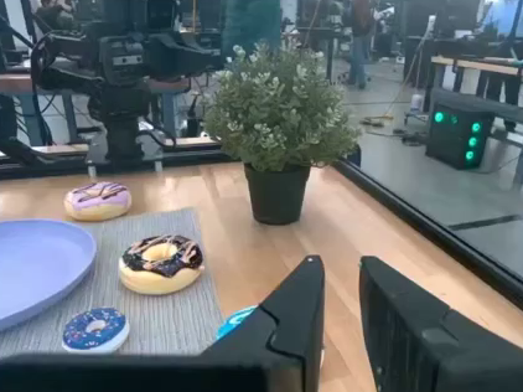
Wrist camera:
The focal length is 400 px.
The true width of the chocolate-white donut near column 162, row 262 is 7.9 centimetres.
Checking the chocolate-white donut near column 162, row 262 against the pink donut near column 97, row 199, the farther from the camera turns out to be the pink donut.
